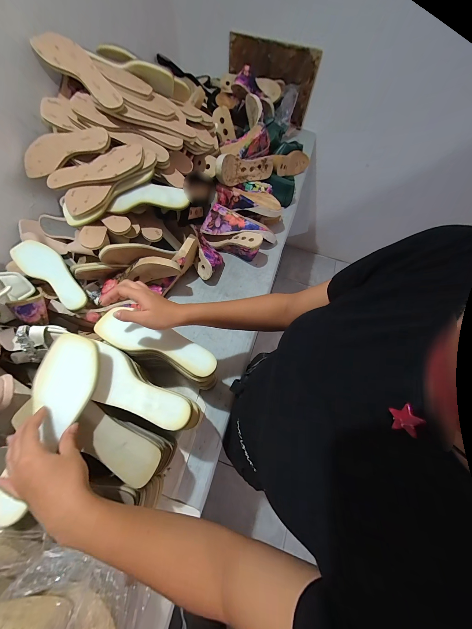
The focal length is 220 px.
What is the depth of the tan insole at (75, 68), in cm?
49.9
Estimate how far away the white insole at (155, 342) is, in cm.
42.0
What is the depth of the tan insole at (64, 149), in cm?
53.0
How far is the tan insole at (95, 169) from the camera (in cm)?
51.5
